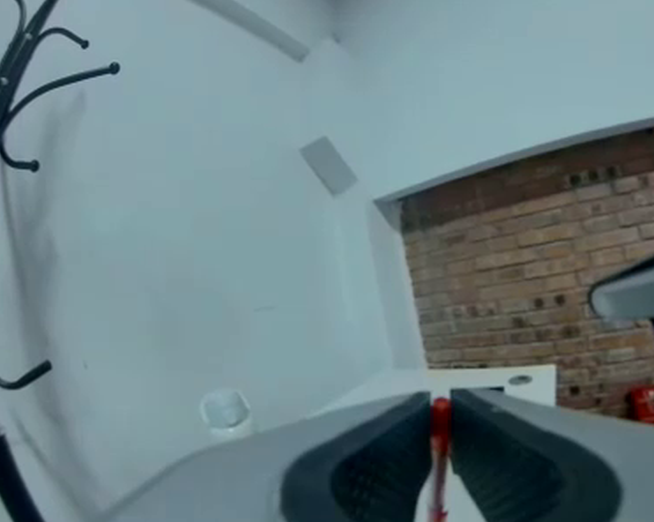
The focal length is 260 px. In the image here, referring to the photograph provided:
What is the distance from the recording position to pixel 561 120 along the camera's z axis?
49.3 centimetres

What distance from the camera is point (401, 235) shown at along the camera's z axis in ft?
3.34

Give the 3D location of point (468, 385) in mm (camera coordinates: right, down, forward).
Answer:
(336, 323, 566)

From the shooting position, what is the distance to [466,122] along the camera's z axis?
2.288 ft

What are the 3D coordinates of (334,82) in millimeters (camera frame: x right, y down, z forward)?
(-13, -658, 910)

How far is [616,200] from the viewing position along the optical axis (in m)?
0.47

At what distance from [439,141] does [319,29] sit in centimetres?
80.9

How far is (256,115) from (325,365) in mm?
808

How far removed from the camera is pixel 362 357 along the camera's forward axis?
36.31 inches

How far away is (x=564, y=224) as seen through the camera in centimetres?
59.8

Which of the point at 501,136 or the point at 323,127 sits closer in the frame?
the point at 501,136

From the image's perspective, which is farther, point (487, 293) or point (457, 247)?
point (457, 247)

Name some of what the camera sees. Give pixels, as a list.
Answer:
- thin red pen (439, 457)

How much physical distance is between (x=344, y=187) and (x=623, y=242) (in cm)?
97.0

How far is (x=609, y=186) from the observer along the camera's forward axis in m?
0.49

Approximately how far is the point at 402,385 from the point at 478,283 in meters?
0.44

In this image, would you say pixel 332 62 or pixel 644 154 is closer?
pixel 644 154

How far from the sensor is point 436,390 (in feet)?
1.95
